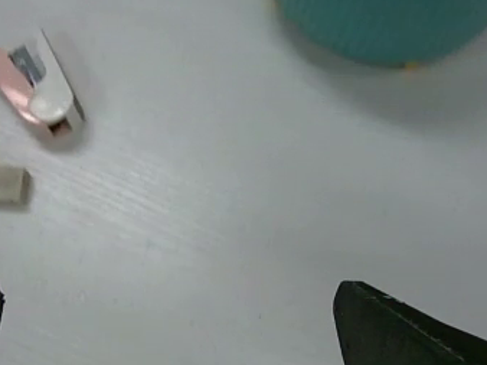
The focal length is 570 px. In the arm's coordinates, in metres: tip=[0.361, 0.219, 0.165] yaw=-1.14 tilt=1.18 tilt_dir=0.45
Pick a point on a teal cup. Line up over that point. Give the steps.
Teal cup: pixel (378, 13)
Going straight down, the gripper lands at: (185, 347)
Error right in the picture ≈ 0.098 m
Error up in the picture ≈ 0.150 m
Picture right, in the arm's axes = (cos(yaw), sin(yaw)) = (cos(-1.14), sin(-1.14)) = (0.418, -0.909)
Picture up, in the arm's axes = (-sin(yaw), cos(yaw)) = (0.909, 0.418)
Move = error right · picture right + error up · picture up = 0.098 · (0.418, -0.909) + 0.150 · (0.909, 0.418) = (0.177, -0.026) m
Target = tip + move = (0.361, 0.219) + (0.177, -0.026) = (0.538, 0.193) m
Length of the move = √(0.177² + (-0.026)²) = 0.179 m
Already lined up (within 0.02 m)? 0.179 ≥ 0.02, so no
